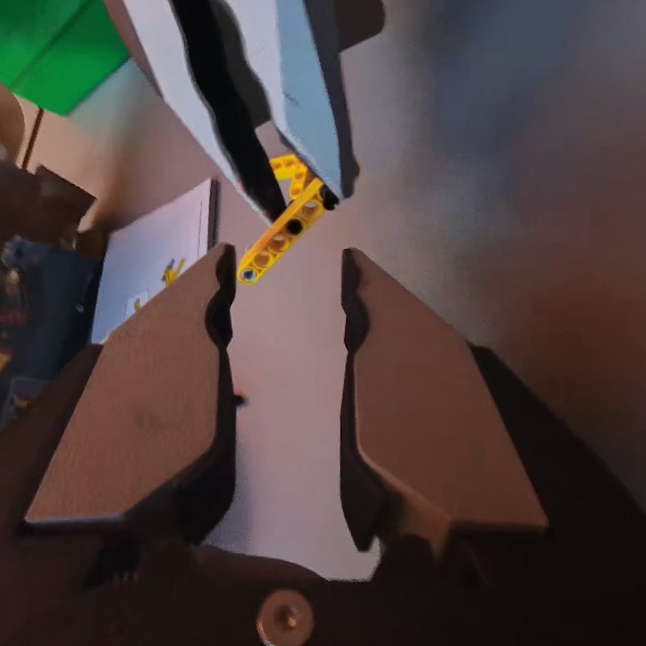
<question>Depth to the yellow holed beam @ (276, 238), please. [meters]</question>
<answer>approximately 0.153 meters</answer>
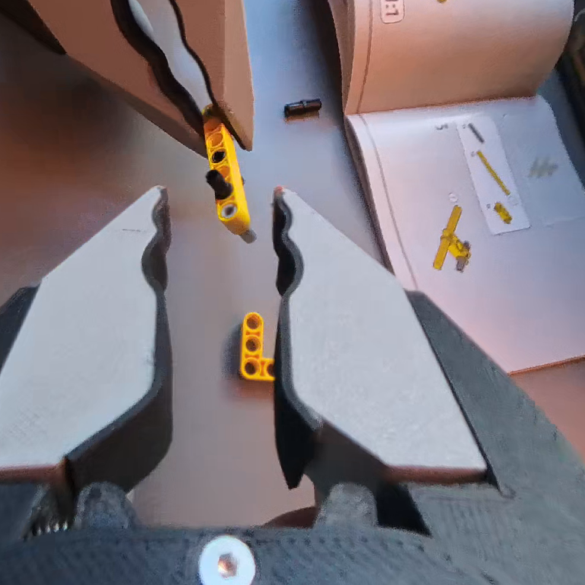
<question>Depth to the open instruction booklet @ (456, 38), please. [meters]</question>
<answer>approximately 0.203 meters</answer>
